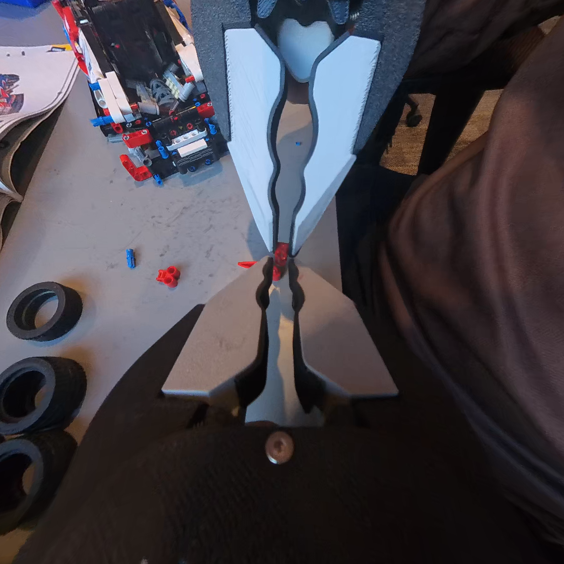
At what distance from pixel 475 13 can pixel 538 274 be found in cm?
21.9

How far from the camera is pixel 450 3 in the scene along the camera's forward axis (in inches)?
7.11

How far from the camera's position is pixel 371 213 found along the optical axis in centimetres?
30.4

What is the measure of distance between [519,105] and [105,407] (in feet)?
0.874

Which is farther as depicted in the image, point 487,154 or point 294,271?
point 487,154

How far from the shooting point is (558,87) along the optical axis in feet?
0.451

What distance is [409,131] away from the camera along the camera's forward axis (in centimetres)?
113.8

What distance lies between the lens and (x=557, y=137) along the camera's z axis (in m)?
0.131

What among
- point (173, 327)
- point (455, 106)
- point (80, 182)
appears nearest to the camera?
point (173, 327)

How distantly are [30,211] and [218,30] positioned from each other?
24.2 centimetres

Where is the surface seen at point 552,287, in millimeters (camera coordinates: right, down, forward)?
(134, 3, 117)

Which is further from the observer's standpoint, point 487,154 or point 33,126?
point 33,126

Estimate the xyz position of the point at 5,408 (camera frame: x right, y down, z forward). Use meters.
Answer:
(-0.166, 0.076, 0.142)

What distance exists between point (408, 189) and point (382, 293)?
16.8 centimetres

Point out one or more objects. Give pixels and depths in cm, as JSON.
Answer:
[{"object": "partly built lego vehicle", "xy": [158, 122], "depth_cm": 20.2}, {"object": "grey desk", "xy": [91, 219], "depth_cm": 21.2}, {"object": "blue pin", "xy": [131, 258], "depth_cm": 19.1}]

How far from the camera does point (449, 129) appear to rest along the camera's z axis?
33.9 centimetres

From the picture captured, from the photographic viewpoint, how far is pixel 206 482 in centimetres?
4.5

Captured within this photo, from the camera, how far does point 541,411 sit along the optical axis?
4.61 inches
